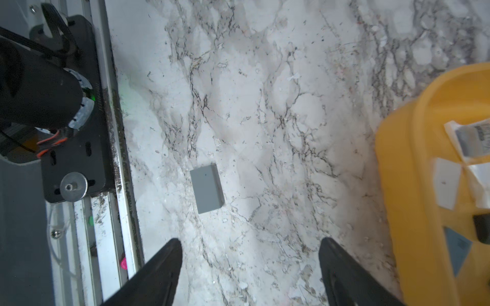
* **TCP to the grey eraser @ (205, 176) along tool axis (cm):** 9.0
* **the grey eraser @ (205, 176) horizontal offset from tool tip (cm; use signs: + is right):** -4.5
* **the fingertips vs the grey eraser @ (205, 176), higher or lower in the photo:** lower
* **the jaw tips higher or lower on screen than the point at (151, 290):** higher
